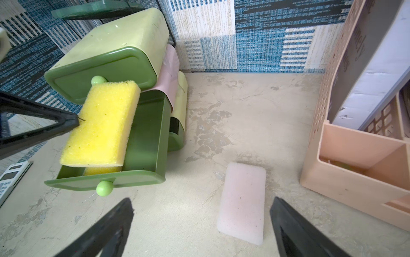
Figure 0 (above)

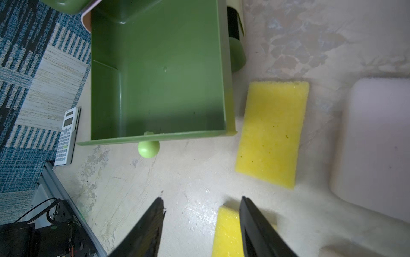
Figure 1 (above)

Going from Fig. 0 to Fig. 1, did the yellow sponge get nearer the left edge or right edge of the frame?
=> right edge
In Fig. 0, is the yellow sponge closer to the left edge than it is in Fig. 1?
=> yes
